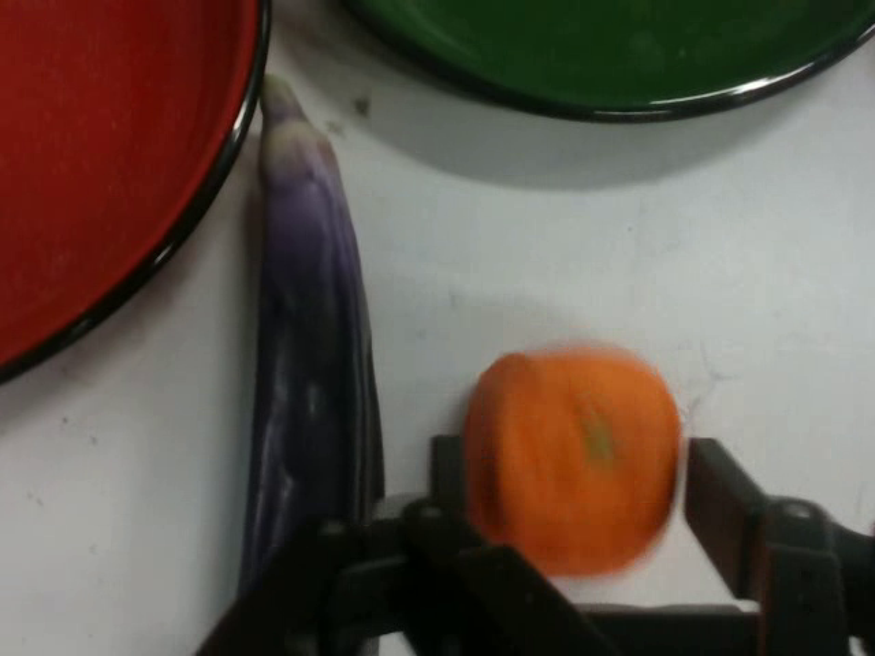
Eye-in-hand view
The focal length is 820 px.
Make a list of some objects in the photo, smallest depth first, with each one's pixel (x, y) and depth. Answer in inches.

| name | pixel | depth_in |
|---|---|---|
| purple eggplant | [316, 439] | 8.5 |
| red plate | [122, 122] | 10.8 |
| green plate | [591, 59] | 10.8 |

